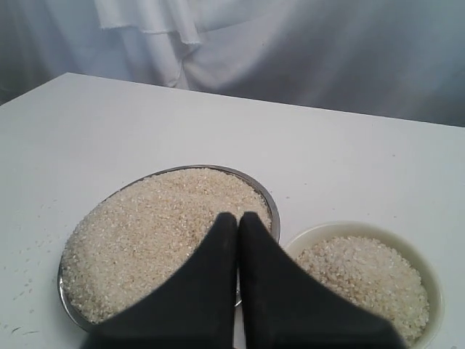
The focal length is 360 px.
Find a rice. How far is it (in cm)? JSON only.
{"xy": [139, 235], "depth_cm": 37.8}
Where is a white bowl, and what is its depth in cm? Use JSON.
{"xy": [328, 230], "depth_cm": 33.3}
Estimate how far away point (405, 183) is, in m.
0.438
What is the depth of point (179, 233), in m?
0.390
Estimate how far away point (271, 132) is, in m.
0.583
